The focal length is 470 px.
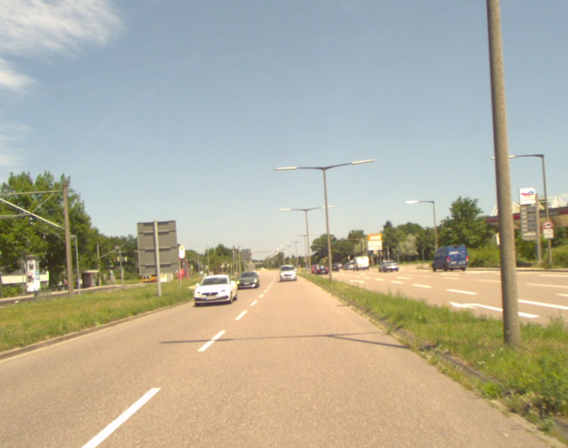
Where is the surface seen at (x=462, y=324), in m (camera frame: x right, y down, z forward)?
(4.02, 2.28, 10.32)

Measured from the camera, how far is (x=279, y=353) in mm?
9118

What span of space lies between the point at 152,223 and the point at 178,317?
1195 centimetres

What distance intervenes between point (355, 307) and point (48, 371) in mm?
10736

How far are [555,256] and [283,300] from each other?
24594mm

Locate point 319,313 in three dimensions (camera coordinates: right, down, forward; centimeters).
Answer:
(130, 322, 1658)

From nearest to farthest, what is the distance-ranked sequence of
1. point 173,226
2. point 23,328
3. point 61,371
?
point 61,371
point 23,328
point 173,226

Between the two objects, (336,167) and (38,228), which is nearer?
(336,167)

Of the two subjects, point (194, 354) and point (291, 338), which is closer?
point (194, 354)

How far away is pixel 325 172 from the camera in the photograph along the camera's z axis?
116ft

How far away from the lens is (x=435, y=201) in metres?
61.5

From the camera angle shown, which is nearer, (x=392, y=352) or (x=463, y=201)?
(x=392, y=352)

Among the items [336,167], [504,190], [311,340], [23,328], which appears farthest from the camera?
[336,167]

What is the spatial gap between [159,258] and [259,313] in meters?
12.7

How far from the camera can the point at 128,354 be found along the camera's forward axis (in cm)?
977

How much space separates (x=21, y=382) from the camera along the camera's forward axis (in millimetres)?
7562

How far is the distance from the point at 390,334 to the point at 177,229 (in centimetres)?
2077

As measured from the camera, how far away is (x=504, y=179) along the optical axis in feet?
21.8

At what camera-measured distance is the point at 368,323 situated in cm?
1264

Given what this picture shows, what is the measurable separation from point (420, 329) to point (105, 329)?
9.66 m

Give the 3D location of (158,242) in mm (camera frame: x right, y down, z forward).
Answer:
(-7541, 1161, 28370)

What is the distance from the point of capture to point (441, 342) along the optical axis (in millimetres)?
8121

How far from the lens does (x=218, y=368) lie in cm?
780
